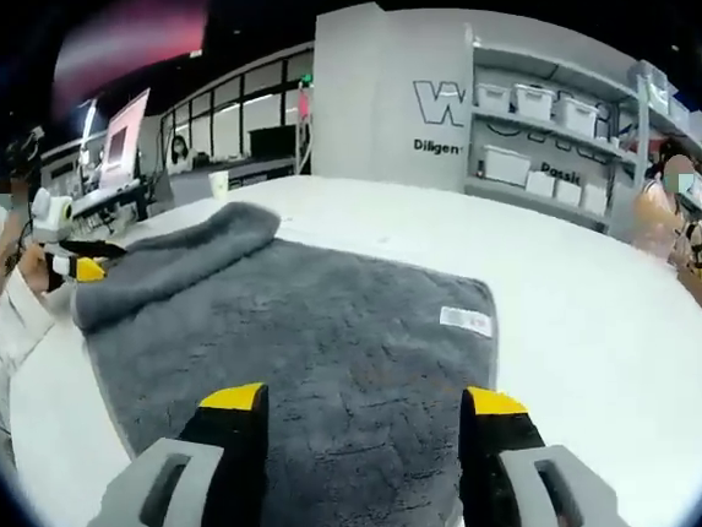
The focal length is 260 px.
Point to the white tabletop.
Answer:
[587, 322]

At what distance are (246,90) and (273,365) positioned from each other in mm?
4905

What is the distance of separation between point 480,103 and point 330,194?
67.53 inches

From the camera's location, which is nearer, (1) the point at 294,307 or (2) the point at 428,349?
(2) the point at 428,349

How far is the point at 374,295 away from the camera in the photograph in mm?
267

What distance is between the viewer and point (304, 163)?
269.9cm

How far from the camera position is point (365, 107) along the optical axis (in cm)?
238.6

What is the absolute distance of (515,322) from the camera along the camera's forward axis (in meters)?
0.23

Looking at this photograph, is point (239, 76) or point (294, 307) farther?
point (239, 76)

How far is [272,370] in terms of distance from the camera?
6.94 inches

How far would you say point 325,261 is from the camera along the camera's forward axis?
1.108 feet

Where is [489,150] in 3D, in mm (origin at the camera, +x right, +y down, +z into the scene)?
(1110, -927, 1740)

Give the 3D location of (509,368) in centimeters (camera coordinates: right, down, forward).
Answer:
(13.1, 8.6, 17.4)

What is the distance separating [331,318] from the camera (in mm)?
236

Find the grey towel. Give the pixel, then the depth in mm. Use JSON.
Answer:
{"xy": [304, 335], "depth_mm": 214}

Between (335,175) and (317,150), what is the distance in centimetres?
36.8

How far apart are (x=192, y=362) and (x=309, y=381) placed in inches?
3.99

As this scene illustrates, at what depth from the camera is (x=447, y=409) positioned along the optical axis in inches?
5.67

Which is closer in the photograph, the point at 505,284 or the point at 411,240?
the point at 505,284
